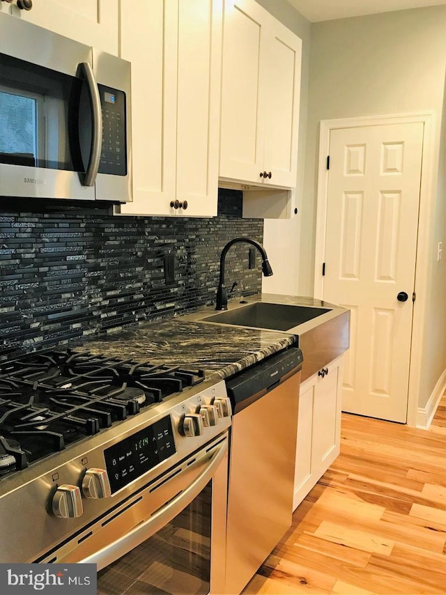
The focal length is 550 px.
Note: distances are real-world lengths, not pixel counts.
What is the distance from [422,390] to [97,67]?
323 centimetres

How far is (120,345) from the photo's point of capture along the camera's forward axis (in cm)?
197

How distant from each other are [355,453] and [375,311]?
3.47ft

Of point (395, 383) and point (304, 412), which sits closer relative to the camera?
point (304, 412)

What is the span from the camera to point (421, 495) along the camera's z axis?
2889 millimetres

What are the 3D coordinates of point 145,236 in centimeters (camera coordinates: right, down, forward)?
(-33, -26, 233)

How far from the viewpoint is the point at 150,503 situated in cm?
133

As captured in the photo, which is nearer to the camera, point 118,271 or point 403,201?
point 118,271

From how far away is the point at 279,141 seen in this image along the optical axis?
9.11 ft

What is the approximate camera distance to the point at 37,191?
53.1 inches

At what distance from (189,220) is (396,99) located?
195 centimetres

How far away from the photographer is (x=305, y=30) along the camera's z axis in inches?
150

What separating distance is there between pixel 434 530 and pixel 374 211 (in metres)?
2.15

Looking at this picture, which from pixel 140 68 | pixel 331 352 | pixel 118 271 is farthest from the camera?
pixel 331 352

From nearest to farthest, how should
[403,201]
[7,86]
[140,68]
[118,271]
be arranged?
[7,86], [140,68], [118,271], [403,201]

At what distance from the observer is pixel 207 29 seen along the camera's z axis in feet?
6.93

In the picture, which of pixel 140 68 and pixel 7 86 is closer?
pixel 7 86

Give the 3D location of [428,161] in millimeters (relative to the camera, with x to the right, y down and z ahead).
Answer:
(1369, -906, 3648)

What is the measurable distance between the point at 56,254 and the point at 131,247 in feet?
1.39

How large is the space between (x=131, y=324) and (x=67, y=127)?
103 cm

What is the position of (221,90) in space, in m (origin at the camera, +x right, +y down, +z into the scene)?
(-0.01, -0.85, 2.25)

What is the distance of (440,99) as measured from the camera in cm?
358

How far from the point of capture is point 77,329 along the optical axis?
6.59ft
